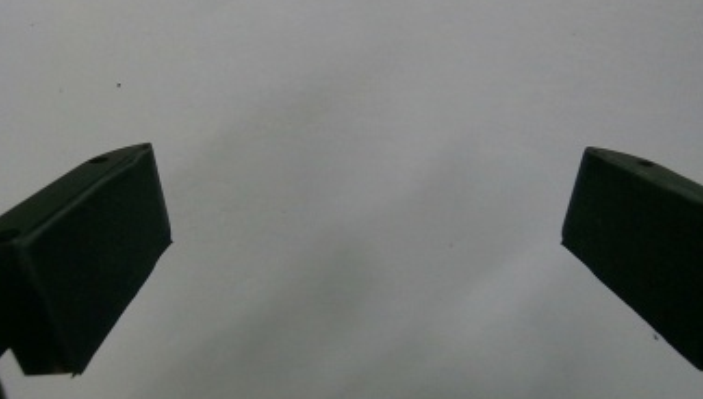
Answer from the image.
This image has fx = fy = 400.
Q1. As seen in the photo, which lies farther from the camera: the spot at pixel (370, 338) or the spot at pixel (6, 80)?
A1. The spot at pixel (6, 80).

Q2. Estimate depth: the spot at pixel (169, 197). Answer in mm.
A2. Approximately 167 mm.

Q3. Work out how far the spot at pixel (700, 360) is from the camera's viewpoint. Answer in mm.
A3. Approximately 63 mm.

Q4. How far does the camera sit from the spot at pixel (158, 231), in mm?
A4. Approximately 85 mm.

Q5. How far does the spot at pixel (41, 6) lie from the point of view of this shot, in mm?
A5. Approximately 210 mm.

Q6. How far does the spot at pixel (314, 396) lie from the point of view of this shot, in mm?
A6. Approximately 139 mm.

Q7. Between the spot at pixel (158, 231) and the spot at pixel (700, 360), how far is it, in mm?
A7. Approximately 99 mm.

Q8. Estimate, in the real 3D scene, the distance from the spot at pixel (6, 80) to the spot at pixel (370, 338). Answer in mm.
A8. Approximately 212 mm.

